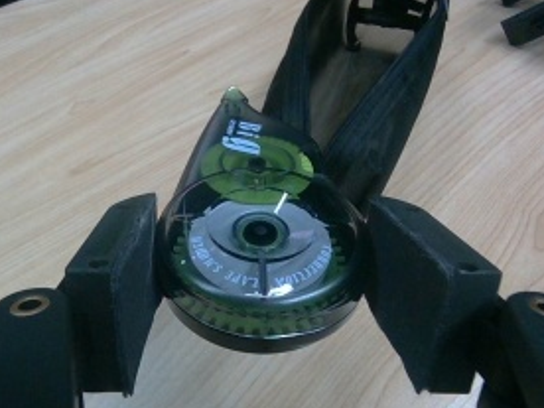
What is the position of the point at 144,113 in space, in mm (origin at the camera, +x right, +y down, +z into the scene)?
(-93, -66, 303)

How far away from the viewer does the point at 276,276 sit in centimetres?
9.0

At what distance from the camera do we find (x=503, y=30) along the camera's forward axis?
0.39 metres

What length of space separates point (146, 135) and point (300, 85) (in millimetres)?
126

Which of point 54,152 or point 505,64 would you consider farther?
point 505,64

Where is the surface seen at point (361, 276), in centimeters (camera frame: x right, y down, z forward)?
(1.9, 1.6, 9.7)

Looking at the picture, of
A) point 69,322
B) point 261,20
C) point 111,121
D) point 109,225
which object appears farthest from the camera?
point 261,20

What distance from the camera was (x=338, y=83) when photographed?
332 millimetres

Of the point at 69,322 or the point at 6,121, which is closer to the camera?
the point at 69,322

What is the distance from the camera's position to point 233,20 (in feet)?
1.27

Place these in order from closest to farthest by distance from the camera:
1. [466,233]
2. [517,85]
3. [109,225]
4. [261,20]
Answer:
[109,225] < [466,233] < [517,85] < [261,20]

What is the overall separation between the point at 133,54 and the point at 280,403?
0.962 ft

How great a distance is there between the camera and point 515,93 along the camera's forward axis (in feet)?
1.09

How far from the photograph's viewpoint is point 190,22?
1.253 feet

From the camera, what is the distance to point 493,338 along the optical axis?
75 millimetres

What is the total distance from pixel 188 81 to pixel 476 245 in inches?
8.91

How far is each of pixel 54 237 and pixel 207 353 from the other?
0.372 ft

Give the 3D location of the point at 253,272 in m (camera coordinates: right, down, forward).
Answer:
(-0.004, 0.014, 0.090)

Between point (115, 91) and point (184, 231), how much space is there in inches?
10.22

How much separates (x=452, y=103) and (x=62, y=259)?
0.925 ft

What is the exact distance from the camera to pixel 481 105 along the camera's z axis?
322 millimetres

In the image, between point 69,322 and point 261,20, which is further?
point 261,20

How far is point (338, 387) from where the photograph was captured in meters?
0.19
